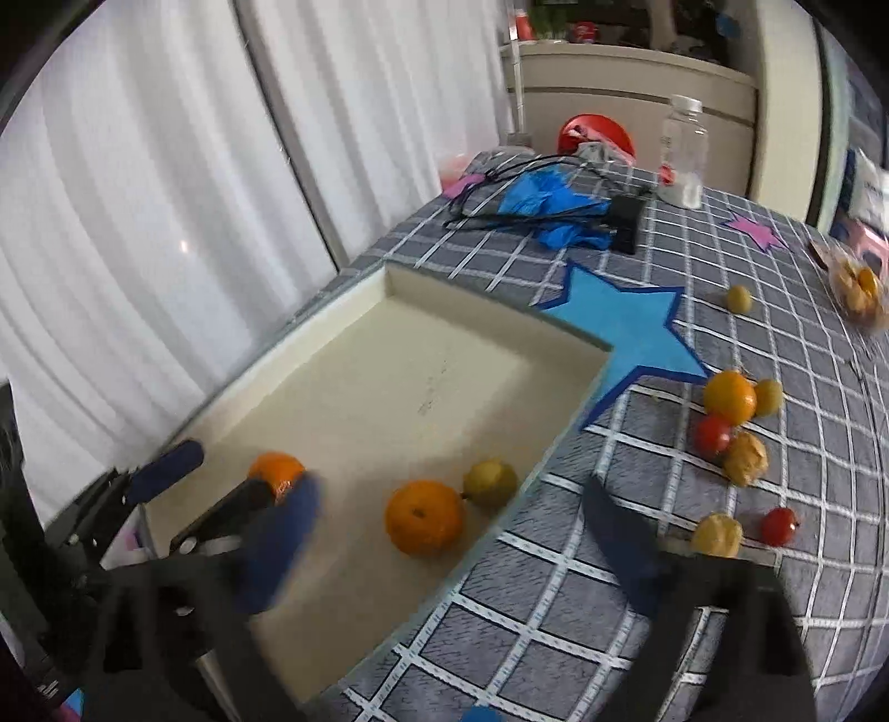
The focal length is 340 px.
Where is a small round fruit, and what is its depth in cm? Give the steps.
Position in the image: (490, 481)
Opposite edges: (476, 505), (503, 461)
Span in the image = √((503 - 476)² + (505 - 461)²) = 52 px
Actual span ≈ 2.5 cm
Depth = focal length × actual span / span in the image = 340 × 2.5 / 52 = 16.3 cm
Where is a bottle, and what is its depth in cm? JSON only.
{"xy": [683, 161], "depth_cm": 29.7}
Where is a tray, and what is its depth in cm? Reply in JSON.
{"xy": [311, 339], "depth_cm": 26.5}
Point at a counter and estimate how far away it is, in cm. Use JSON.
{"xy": [555, 627], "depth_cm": 12.3}
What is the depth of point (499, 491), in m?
0.153
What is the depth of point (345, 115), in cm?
55.7
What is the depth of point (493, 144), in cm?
125.7
